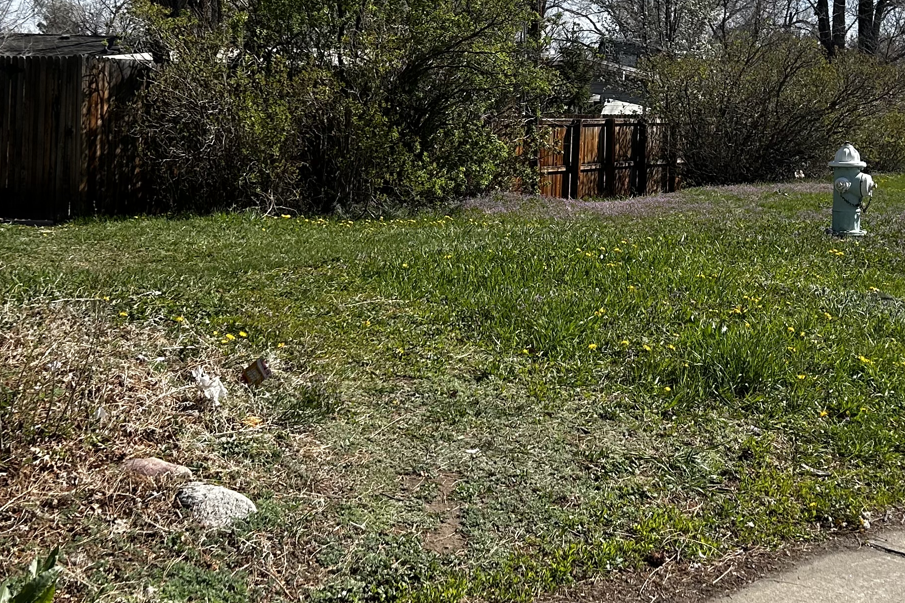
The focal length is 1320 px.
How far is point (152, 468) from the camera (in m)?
4.66
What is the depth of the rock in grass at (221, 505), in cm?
447.3
